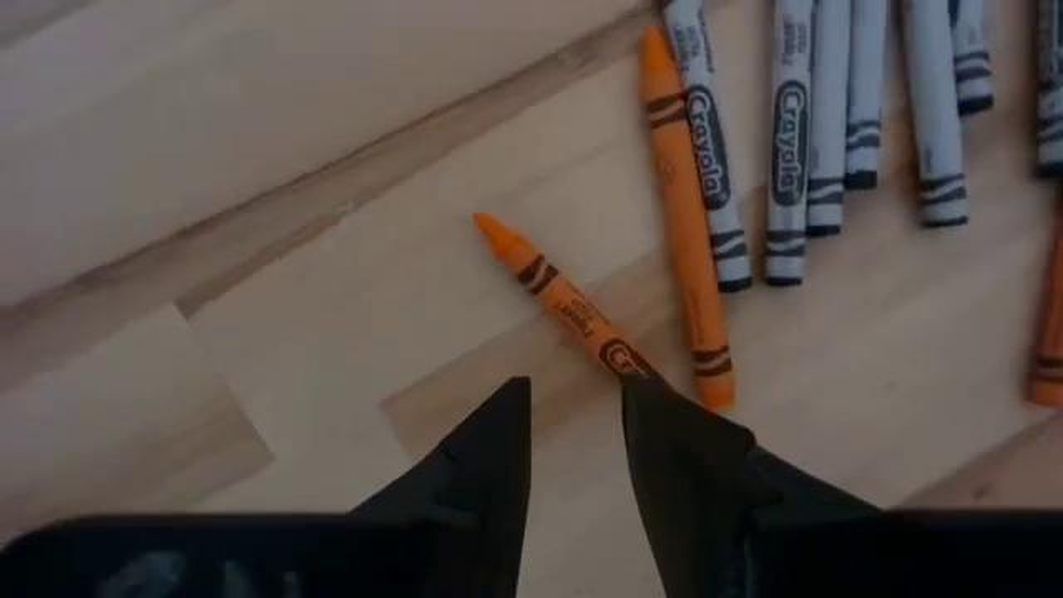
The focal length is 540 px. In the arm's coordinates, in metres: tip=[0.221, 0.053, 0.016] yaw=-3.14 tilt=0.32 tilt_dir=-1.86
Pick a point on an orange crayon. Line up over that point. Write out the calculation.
Orange crayon: at (557, 291)
Going straight down, the gripper lands at: (563, 373)
Offset right in the picture: about -0.002 m
Offset up in the picture: about 0.022 m
Picture right, in the arm's axes = (cos(yaw), sin(yaw)) = (cos(-3.14), sin(-3.14)) = (-1.000, -0.002)
Picture up, in the arm's axes = (-sin(yaw), cos(yaw)) = (0.002, -1.000)
Move = offset right * picture right + offset up * picture up = -0.002 * (-1.000, -0.002) + 0.022 * (0.002, -1.000) = (0.002, -0.022) m
Target = tip + move = (0.221, 0.053) + (0.002, -0.022) = (0.223, 0.031) m
Length of the move = sqrt(0.002^2 + (-0.022)^2) = 0.022 m
Lined up already (within 0.02 m)? 0.022 >= 0.02, so no
